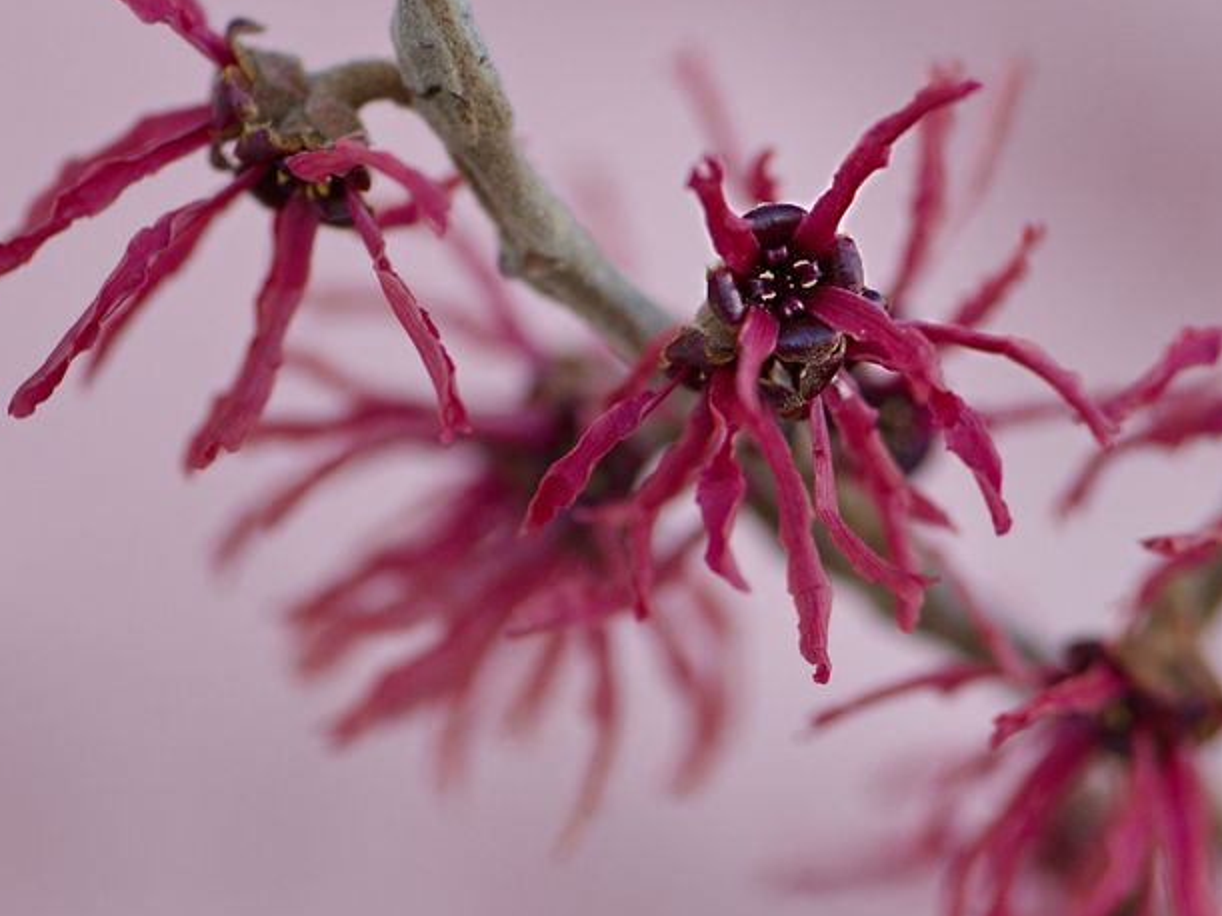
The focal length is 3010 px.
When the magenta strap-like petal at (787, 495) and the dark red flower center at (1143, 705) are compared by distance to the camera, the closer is the magenta strap-like petal.
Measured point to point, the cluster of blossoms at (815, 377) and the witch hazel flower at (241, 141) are 1 in apart.
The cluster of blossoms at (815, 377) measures 1 in across.
